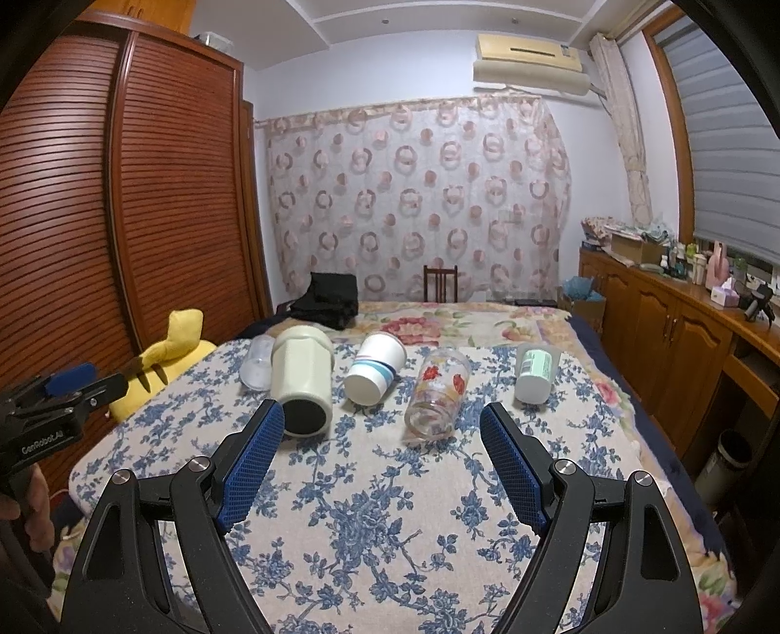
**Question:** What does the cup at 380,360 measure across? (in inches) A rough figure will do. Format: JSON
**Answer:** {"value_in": 2}

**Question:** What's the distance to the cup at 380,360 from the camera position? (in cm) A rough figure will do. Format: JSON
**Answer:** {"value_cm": 37}

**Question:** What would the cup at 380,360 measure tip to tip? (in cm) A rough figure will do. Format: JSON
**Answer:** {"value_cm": 10}

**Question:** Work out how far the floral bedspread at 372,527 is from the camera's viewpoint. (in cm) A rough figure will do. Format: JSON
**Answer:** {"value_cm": 21}

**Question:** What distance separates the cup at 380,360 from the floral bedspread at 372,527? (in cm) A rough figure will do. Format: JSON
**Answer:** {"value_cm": 21}

